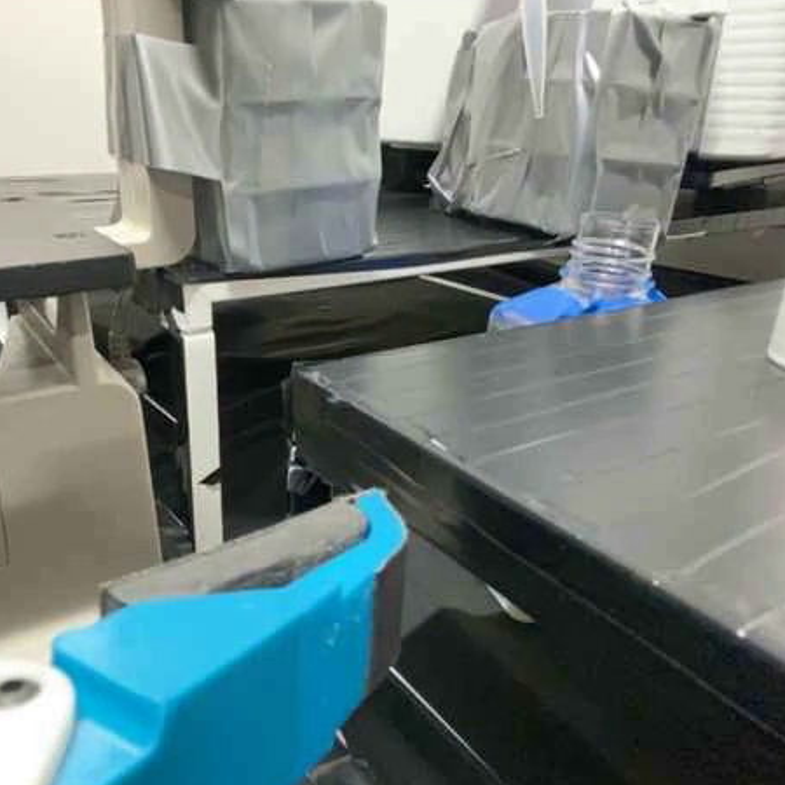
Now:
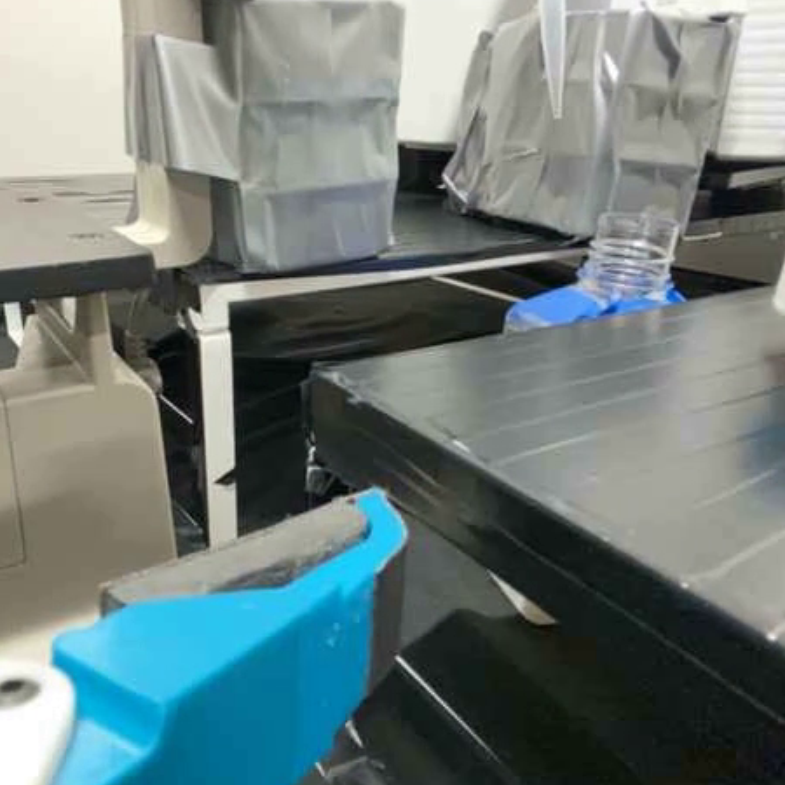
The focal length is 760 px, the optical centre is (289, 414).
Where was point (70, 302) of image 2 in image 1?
[52, 302]
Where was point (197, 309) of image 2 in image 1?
[181, 309]
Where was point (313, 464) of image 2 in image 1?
[294, 464]
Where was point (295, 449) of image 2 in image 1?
[278, 449]
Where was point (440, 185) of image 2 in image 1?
[426, 185]
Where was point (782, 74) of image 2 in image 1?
[763, 73]
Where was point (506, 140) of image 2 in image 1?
[490, 140]
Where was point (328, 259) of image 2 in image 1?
[312, 258]
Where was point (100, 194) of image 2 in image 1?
[85, 194]
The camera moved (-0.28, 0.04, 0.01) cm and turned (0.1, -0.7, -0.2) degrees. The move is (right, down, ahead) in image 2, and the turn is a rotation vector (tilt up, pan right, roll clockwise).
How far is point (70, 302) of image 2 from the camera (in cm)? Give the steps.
In image 1: (52, 302)
Lens distortion: small
Without the rotation = (52, 302) rotated by (-0.1, 0.7, 0.2) degrees = (63, 303)
Parallax in x = 63 - 70 = -7 px, too small to triangulate
Depth by eye ≈ 33.4 cm
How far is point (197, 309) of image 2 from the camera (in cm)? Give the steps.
In image 1: (181, 309)
Lens distortion: small
Without the rotation = (181, 309) rotated by (-0.1, 0.7, 0.2) degrees = (191, 310)
Parallax in x = 191 - 197 = -6 px, too small to triangulate
Depth by eye ≈ 34.2 cm
